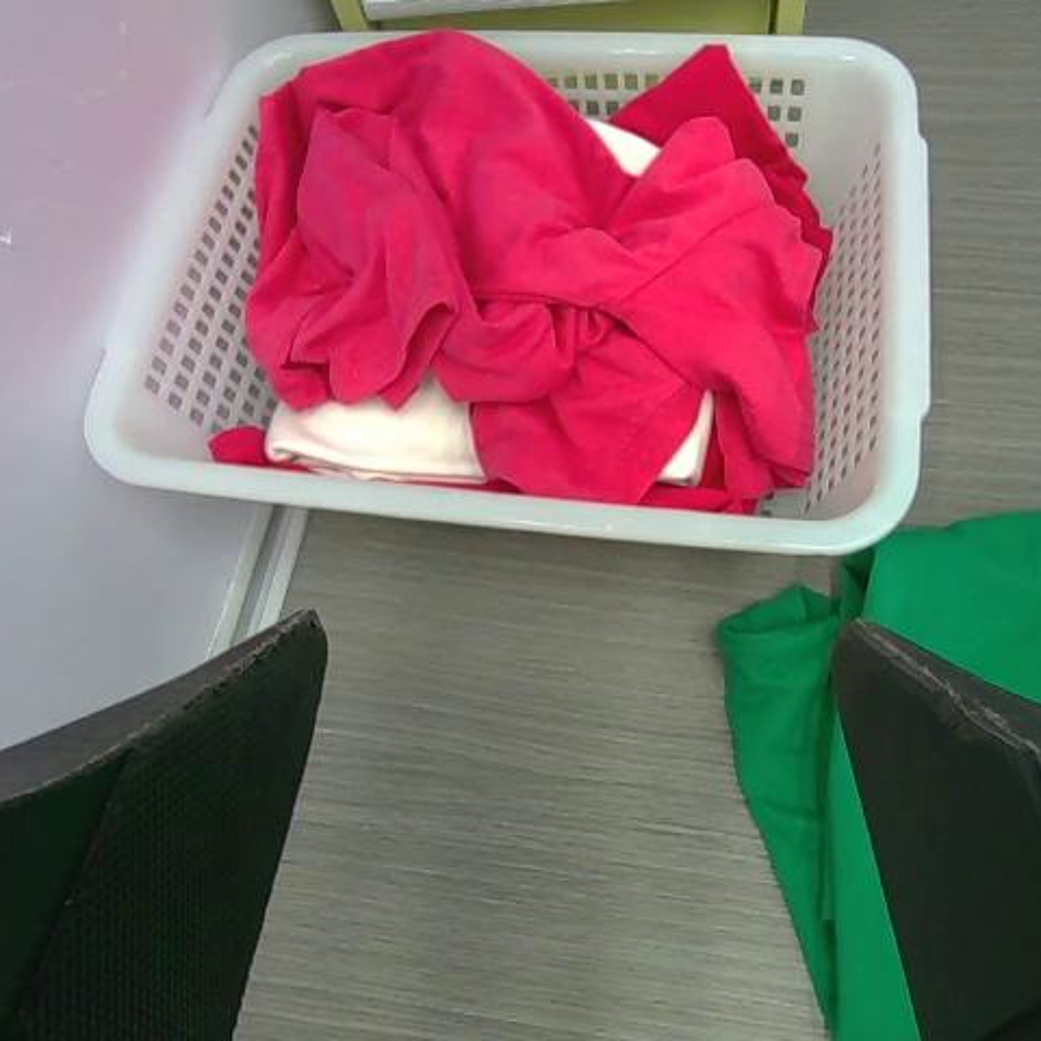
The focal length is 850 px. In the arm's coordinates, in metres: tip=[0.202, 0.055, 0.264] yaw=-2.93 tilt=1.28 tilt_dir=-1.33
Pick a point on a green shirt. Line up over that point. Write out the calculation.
Green shirt: pixel (784, 738)
Where the gripper would land: (651, 787)
Error right in the image ≈ 0.059 m
Error up in the image ≈ 0.017 m
Image right, in the arm's axes = (cos(yaw), sin(yaw)) = (cos(-2.93), sin(-2.93)) = (-0.978, -0.210)
Image up, in the arm's axes = (-sin(yaw), cos(yaw)) = (0.210, -0.978)
Move = error right × image right + error up × image up = 0.059 × (-0.978, -0.210) + 0.017 × (0.210, -0.978) = (-0.054, -0.029) m
New position = tip + move = (0.202, 0.055) + (-0.054, -0.029) = (0.148, 0.026) m
Length of the move = √((-0.054)² + (-0.029)²) = 0.061 m
Lined up before the move (within 0.02 m)? 0.061 ≥ 0.02, so no
